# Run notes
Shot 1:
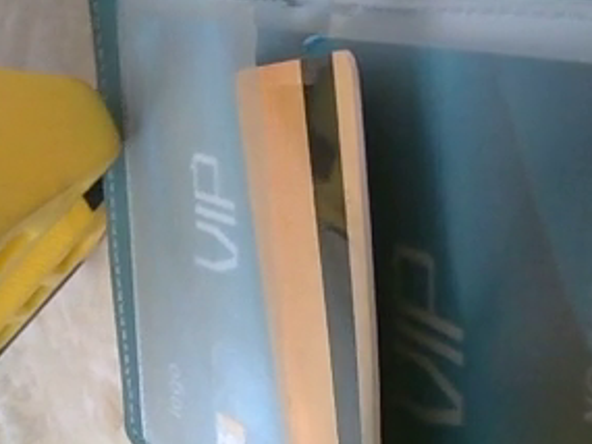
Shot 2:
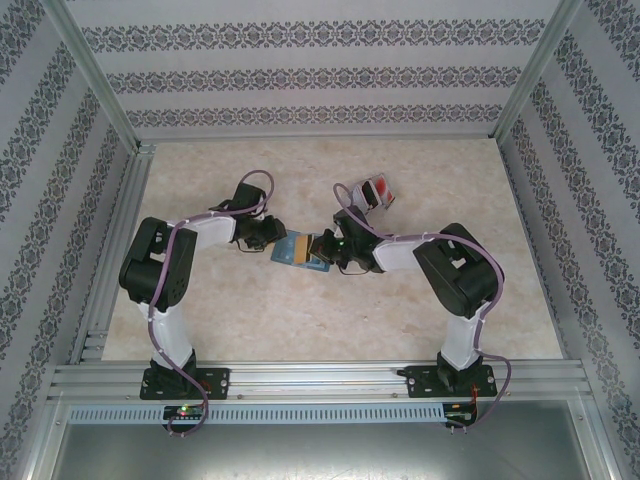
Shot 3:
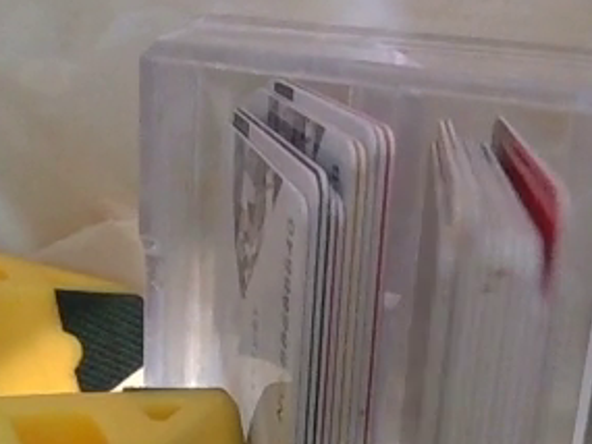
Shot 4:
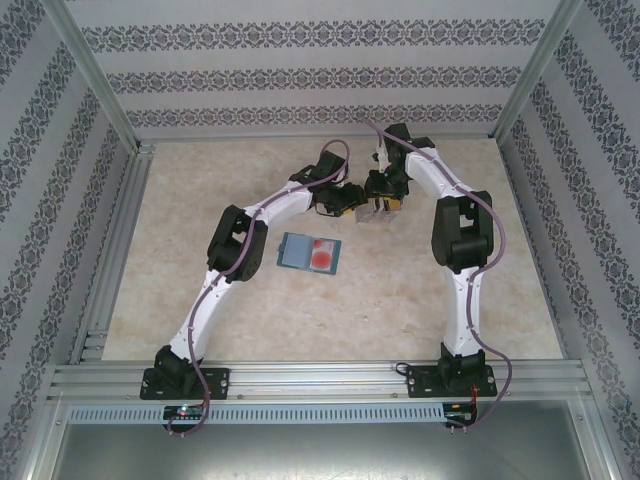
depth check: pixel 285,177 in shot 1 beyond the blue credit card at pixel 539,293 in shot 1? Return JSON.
{"answer": true}

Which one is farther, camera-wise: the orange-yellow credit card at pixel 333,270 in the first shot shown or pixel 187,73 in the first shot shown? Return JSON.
{"answer": "pixel 187,73 in the first shot shown"}

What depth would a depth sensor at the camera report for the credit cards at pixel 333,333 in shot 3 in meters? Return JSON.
{"answer_m": 0.090}

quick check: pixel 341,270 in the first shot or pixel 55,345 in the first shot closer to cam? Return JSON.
{"answer": "pixel 341,270 in the first shot"}

